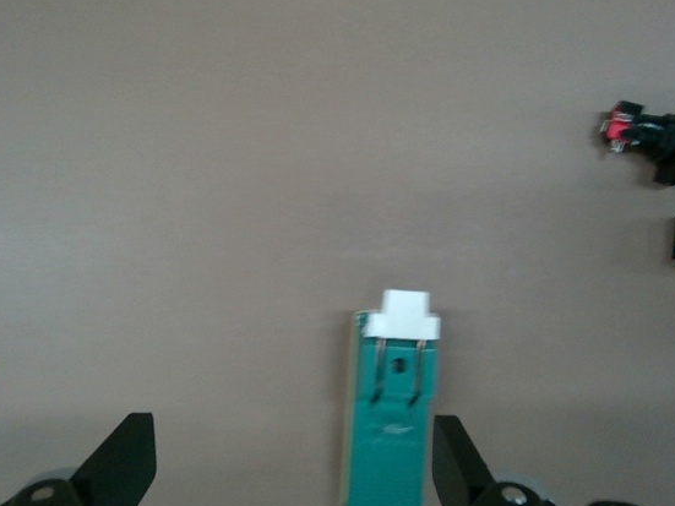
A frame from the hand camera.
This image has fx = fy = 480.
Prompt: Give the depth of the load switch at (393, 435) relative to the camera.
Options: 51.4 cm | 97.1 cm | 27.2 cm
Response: 27.2 cm

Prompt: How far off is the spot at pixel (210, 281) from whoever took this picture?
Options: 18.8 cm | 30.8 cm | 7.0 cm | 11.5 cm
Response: 30.8 cm

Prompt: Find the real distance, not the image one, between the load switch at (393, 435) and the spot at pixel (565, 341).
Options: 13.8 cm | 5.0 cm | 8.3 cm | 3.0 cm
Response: 13.8 cm

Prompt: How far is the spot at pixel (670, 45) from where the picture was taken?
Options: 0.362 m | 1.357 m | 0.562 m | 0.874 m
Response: 0.362 m

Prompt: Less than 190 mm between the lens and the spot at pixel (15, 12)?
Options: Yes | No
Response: No

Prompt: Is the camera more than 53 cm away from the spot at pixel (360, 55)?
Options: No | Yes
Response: No

